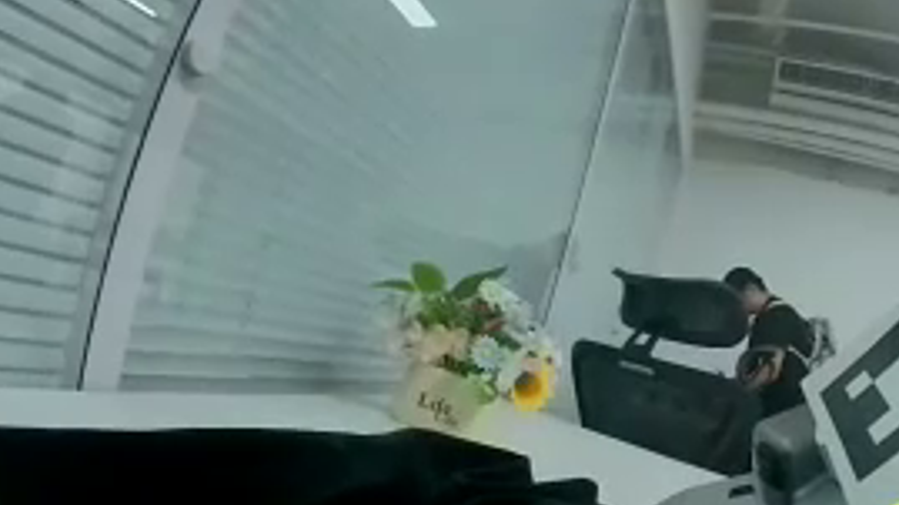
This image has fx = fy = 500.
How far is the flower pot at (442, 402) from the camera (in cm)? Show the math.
Actual size ≈ 10.6 cm
Edge pixels: (399, 388), (485, 416)
Size in pixels = √((485 − 399)² + (416 − 388)²) = 90 px
Depth = focal length × actual size / size in pixels = 500 × 10.6 / 90 = 58.9 cm
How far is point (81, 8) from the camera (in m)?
0.271
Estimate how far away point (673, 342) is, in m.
1.144
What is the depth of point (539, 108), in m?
1.013
